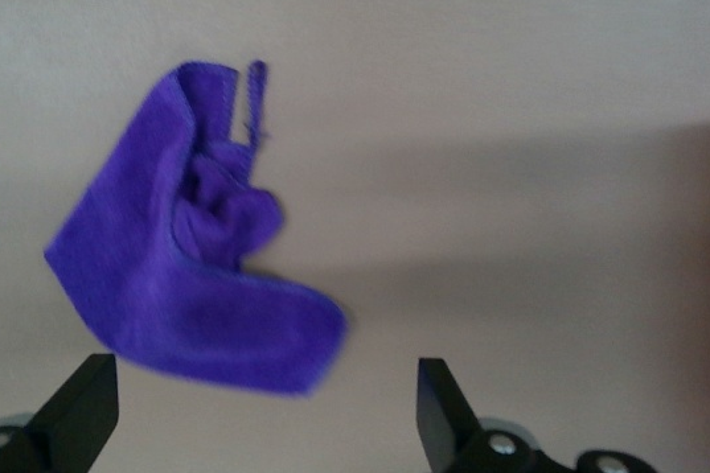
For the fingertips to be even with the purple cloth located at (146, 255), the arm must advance twelve centimetres.
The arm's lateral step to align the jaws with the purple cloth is eight centimetres left.
